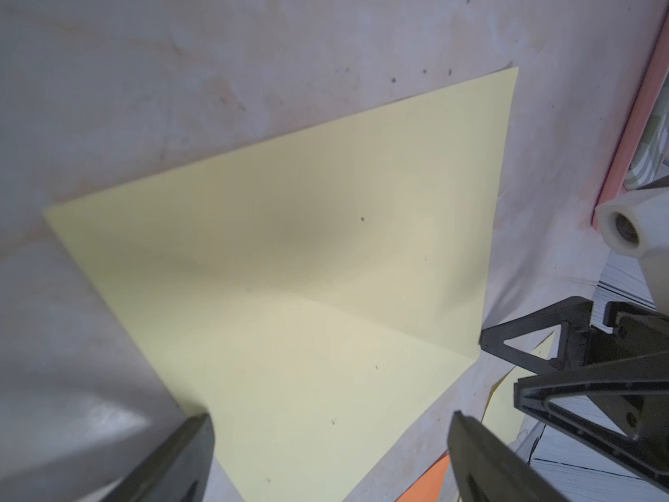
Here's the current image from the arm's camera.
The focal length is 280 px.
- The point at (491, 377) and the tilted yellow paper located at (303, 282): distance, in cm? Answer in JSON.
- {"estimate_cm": 27.2}
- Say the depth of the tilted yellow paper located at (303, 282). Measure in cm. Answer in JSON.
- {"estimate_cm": 10.1}
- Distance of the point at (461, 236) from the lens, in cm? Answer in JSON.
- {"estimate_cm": 16.1}
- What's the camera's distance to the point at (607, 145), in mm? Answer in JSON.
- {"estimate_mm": 288}
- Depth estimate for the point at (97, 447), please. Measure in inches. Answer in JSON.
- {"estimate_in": 2.8}
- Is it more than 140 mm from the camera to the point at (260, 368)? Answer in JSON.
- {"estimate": false}
